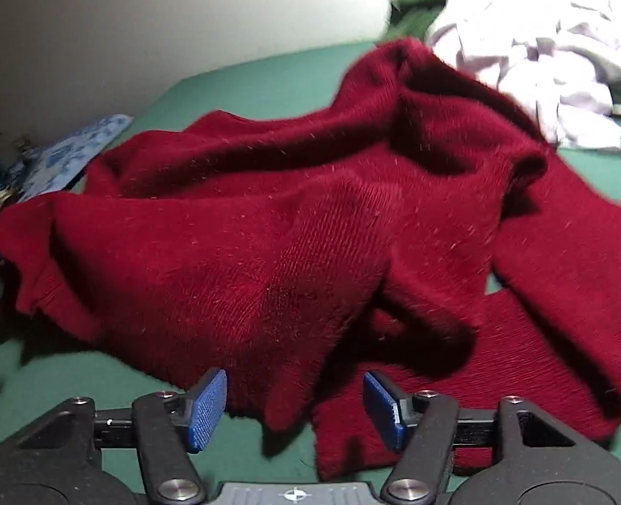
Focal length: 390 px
Query: the surface at (400,159) vs the surface at (467,372), which is further away
Answer in JSON.
Result: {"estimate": "surface at (400,159)"}
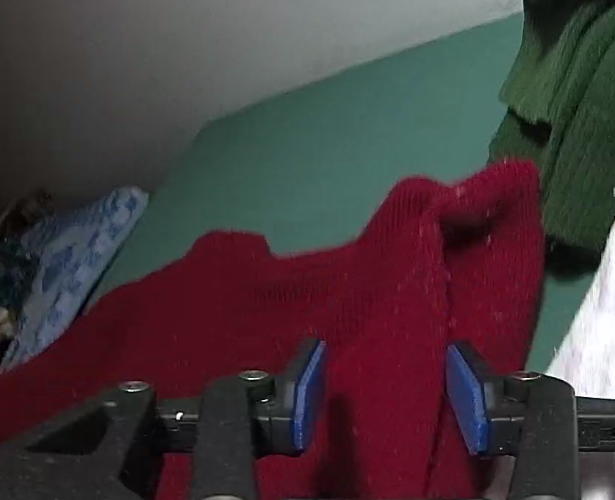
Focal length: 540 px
Query: the surface at (307,53) vs the surface at (173,418), which is further away
Answer in JSON.
Result: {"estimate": "surface at (307,53)"}
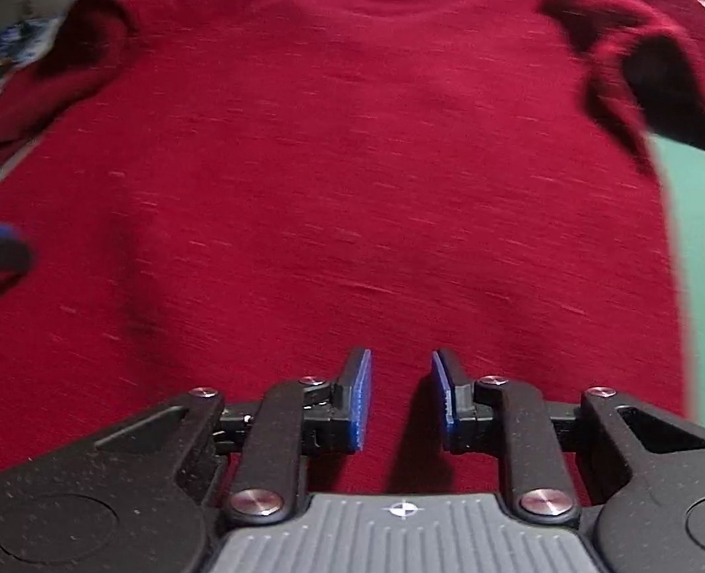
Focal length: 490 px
Query: the surface at (295,80) vs the surface at (654,35), which is further away
Answer in JSON.
Result: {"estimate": "surface at (295,80)"}
